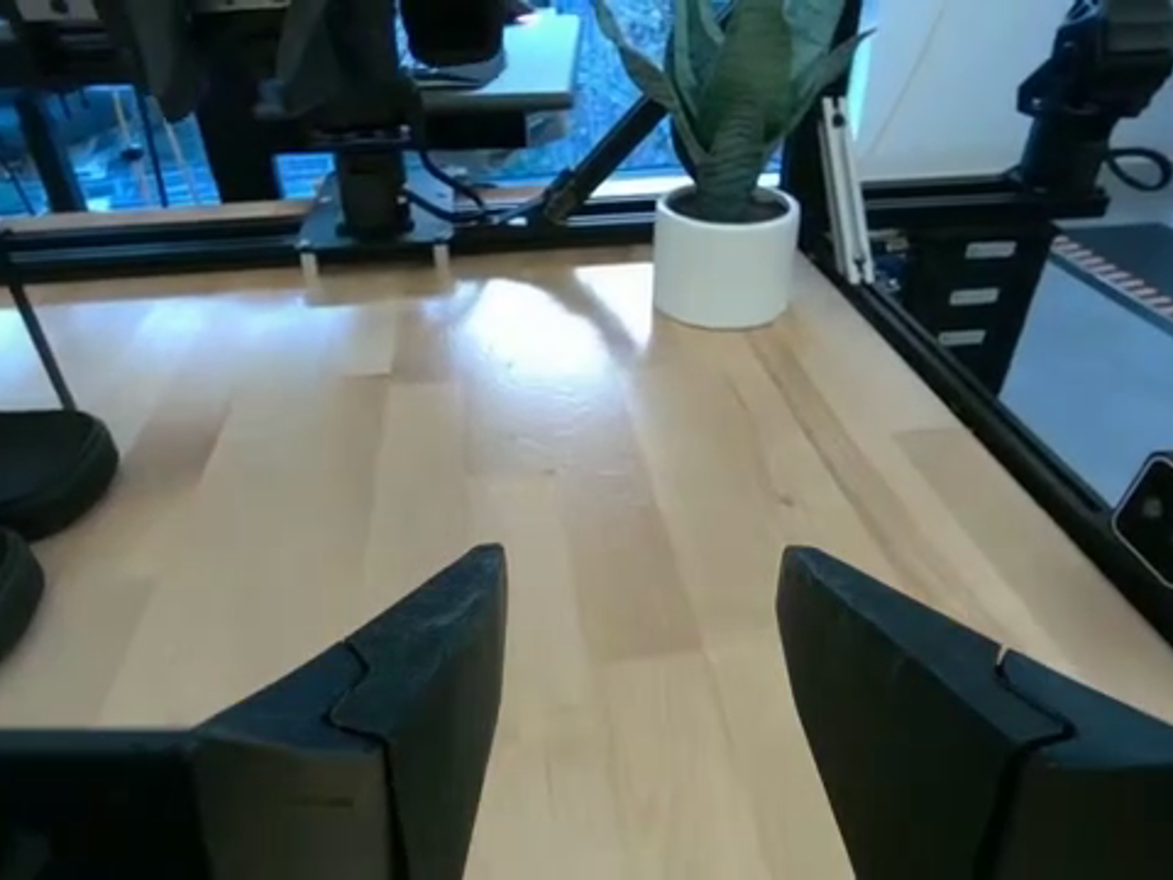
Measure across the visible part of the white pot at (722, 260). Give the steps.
Actual size: about 9.2 cm
Edge pixels: (656, 256), (792, 260)
Apparent size = sqrt((792 - 656)^2 + (260 - 256)^2) = 136 px
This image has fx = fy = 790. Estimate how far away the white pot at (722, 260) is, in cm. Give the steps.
Depth = focal length * actual size / apparent size = 790 * 9.2 / 136 = 53.4 cm
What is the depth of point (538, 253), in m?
0.67
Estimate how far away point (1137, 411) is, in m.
1.98
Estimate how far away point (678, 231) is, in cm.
52.6
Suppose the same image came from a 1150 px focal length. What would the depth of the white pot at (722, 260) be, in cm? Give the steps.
Depth = focal length * actual size / apparent size = 1150 * 9.2 / 136 = 77.8 cm
